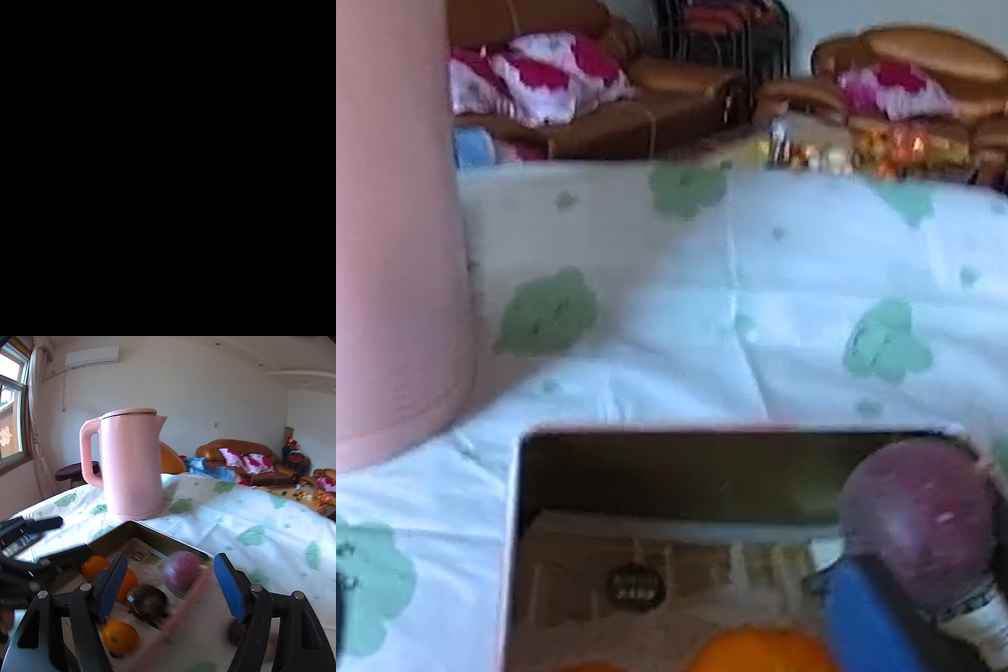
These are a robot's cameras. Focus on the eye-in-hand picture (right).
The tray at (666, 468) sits 0.23 m from the camera.
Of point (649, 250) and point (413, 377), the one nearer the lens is point (413, 377).
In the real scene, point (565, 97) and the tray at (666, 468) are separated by 2.60 m, point to point.
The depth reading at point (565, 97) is 2.63 m.
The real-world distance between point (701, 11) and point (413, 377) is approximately 4.04 m.
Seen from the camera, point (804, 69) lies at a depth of 4.28 m.
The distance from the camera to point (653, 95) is 3.18 m.
